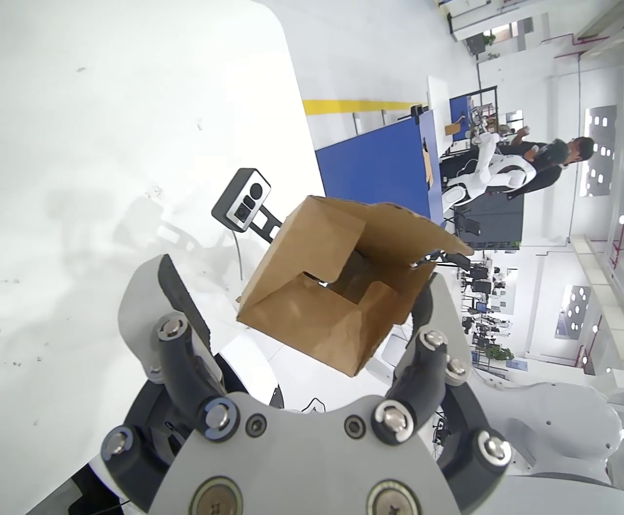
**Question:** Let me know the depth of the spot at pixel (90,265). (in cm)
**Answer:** 27.8 cm, roughly.

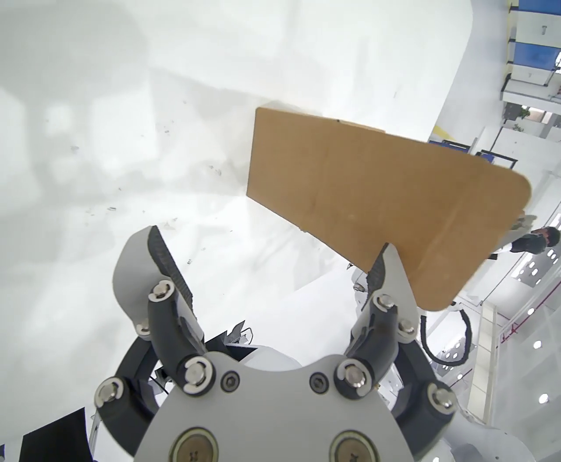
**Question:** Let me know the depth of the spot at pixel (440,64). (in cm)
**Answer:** 37.2 cm, roughly.

